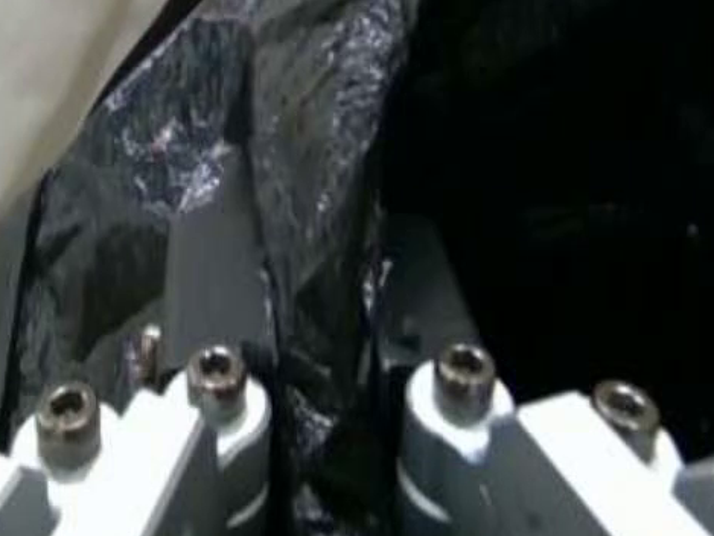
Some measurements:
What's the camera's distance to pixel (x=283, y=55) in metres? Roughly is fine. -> 0.12 m
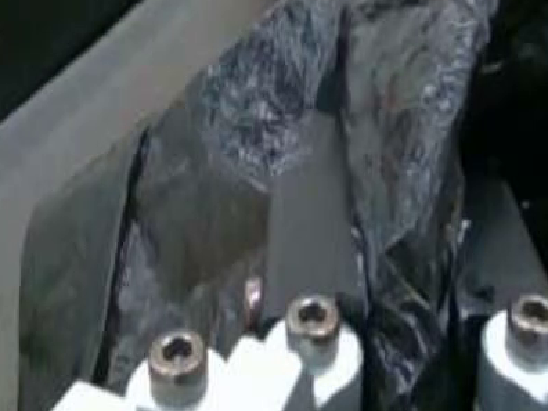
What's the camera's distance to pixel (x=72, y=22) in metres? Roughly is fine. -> 0.65 m
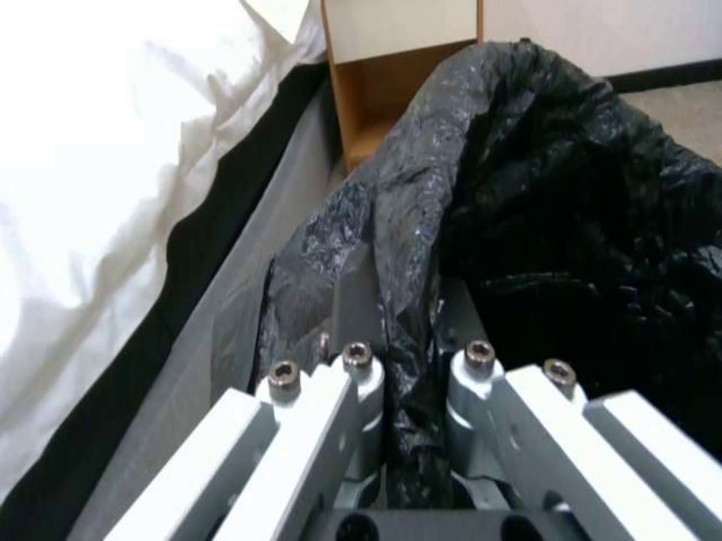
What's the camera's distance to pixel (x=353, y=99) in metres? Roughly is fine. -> 1.13 m
